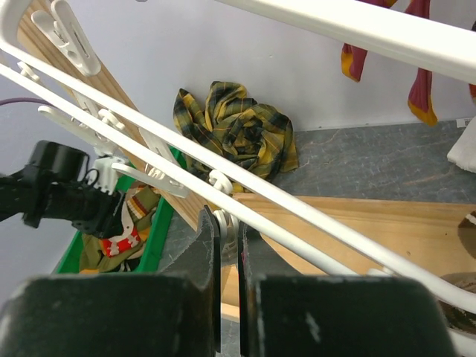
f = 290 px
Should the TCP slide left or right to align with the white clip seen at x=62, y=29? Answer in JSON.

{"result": "left"}

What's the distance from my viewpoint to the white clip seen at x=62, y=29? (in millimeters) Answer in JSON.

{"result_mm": 199}

